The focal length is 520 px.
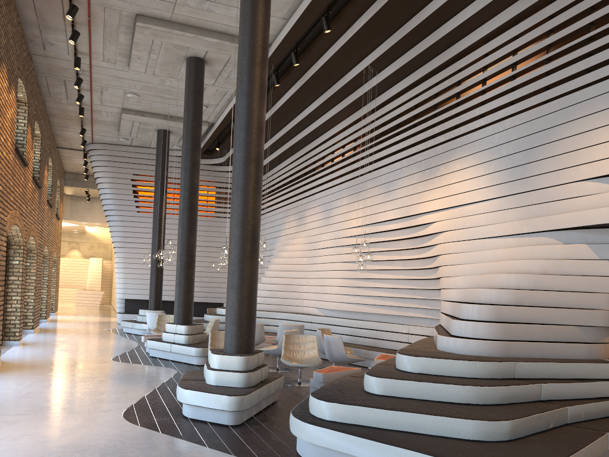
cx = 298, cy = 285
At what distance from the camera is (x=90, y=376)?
322 inches

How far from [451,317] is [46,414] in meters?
4.84

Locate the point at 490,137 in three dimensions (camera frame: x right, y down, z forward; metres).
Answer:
(2.68, -2.07, 7.32)

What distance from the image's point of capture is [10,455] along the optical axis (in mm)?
4403

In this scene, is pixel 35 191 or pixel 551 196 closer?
pixel 551 196

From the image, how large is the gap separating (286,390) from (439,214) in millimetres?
3679

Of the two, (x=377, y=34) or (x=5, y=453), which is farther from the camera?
(x=377, y=34)

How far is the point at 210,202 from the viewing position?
20.1m

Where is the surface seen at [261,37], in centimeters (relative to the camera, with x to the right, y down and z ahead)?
(-44, -296, 627)

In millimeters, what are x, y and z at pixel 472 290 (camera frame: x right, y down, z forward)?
(2090, 65, 6295)

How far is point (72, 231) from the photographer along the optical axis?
35166mm

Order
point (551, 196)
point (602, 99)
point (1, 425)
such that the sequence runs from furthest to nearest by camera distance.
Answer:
point (551, 196) → point (602, 99) → point (1, 425)

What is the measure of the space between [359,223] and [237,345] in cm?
547

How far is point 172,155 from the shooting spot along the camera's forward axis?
18.2 m

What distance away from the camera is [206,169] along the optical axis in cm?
1857

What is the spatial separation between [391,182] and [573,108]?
3.99 meters

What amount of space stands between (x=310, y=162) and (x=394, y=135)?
4.25 metres

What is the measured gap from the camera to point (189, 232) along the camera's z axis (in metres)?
10.3

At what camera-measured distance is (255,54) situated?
624 centimetres

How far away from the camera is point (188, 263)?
1034 centimetres

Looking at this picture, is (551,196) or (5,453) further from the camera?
(551,196)

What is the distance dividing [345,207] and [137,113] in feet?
22.0

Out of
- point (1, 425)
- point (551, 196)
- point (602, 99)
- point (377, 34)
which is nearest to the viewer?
point (1, 425)
